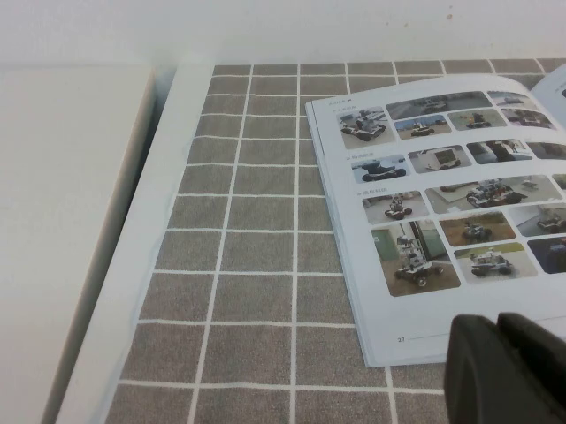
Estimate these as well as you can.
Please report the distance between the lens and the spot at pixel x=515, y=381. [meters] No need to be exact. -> 0.08 m
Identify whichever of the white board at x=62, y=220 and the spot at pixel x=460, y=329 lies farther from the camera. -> the white board at x=62, y=220
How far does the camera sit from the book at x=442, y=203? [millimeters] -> 361 mm
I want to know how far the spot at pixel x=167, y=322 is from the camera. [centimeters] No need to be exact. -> 30 cm
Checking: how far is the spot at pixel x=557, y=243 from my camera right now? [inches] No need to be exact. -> 13 in
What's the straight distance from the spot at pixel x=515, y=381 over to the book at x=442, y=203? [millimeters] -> 291 mm
